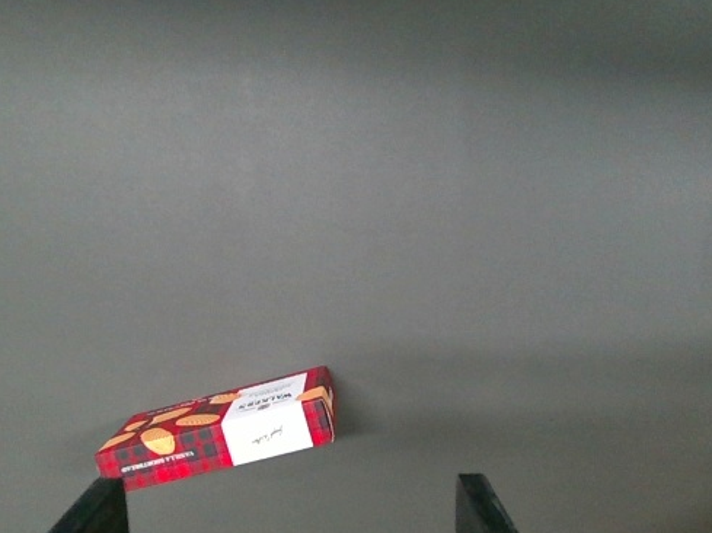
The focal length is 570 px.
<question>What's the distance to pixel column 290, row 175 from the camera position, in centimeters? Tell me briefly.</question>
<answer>Depth: 53.7 cm.</answer>
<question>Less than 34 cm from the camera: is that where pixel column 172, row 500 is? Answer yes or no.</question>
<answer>no</answer>
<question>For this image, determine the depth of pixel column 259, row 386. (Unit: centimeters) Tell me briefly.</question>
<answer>Roughly 54.4 cm from the viewpoint.</answer>
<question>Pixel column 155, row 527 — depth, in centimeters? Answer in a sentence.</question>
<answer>The camera is 57.0 cm from pixel column 155, row 527.</answer>
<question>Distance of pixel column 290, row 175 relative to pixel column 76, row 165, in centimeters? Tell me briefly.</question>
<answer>20.5 cm or so.</answer>
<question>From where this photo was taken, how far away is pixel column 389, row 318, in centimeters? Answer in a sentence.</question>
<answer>The camera is 55.5 cm from pixel column 389, row 318.</answer>
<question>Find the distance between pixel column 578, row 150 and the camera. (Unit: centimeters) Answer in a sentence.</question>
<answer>Pixel column 578, row 150 sits about 54.1 cm away.</answer>
